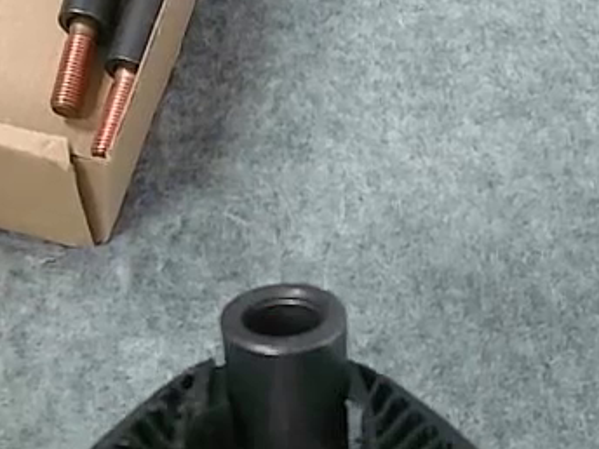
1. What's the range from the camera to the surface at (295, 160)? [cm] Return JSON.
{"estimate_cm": 28.1}
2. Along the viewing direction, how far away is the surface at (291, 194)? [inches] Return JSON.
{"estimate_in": 10.9}
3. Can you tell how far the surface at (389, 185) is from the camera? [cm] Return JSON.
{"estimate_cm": 28.3}
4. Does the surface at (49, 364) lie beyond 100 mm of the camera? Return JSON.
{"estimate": true}
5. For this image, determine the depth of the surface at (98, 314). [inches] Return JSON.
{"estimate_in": 9.9}
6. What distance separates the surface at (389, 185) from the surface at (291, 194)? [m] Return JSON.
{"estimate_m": 0.036}
